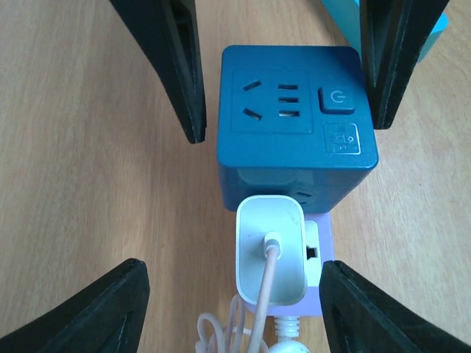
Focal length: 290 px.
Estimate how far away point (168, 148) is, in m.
0.213
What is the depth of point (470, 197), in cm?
18.4
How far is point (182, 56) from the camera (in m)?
0.110
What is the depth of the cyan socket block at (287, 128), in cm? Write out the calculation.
Physical size ~ 5.8 cm
Endpoints: (218, 128), (373, 130)
Size in pixels = sqrt((373 - 218)**2 + (130 - 128)**2) = 155 px
Depth = focal length * physical size / size in pixels = 290 * 5.8 / 155 = 10.9 cm
